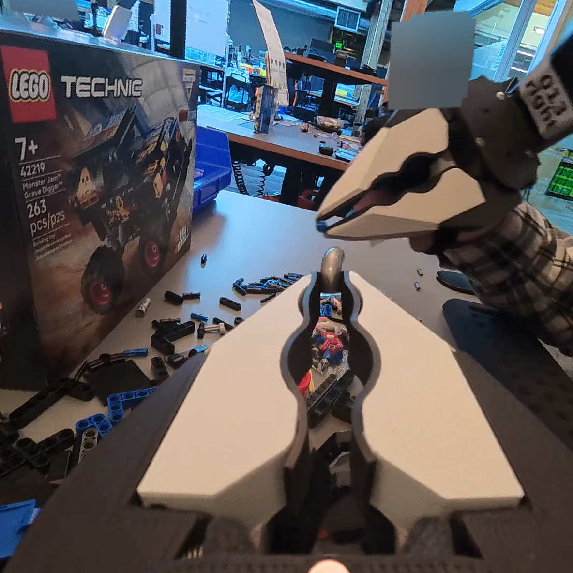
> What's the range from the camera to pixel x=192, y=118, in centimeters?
41.0
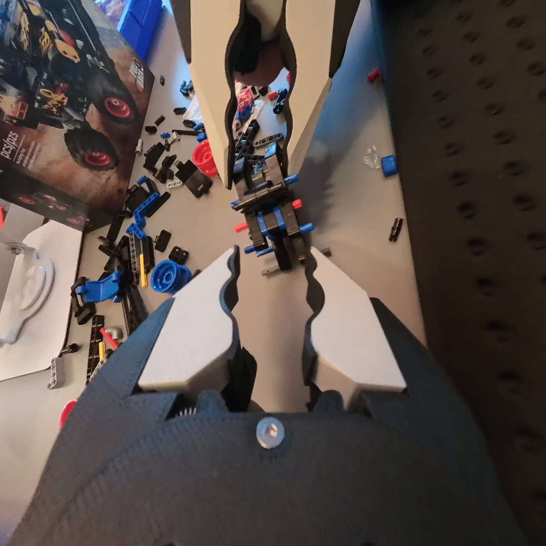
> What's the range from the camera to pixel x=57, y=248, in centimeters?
32.9
